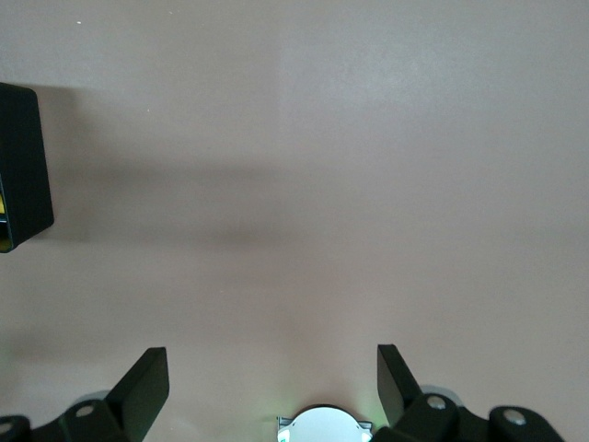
Tell me how far into the scene the box seen at [23, 165] sits, measured from the camera.
A. 52.0 cm B. 96.6 cm
Answer: A
In this picture, how far from the camera is pixel [25, 358]?
A. 70.1 cm B. 139.7 cm C. 278.5 cm D. 555.1 cm
Answer: A
depth of pixel [306, 98]
A. 148.6 cm B. 53.2 cm C. 88.9 cm
Answer: B
Tell me if pixel [308, 241] is beyond 30 cm from the camera.
A. Yes B. No
Answer: A
How far apart, point to point, are the box seen at [23, 165] and pixel [306, 98]?
A. 84.6 cm B. 42.9 cm C. 21.8 cm D. 11.0 cm
Answer: B
From where this photo was taken, how far away is pixel [332, 262]?
A. 108.1 cm B. 60.7 cm C. 34.1 cm
Answer: B
How far are pixel [25, 358] and pixel [456, 383] from each other?
A. 84.2 cm B. 40.9 cm
Answer: A
Find the real distance, not the image one, between pixel [129, 98] and pixel [308, 241].
A. 17.7 cm B. 36.0 cm C. 8.7 cm
Answer: B
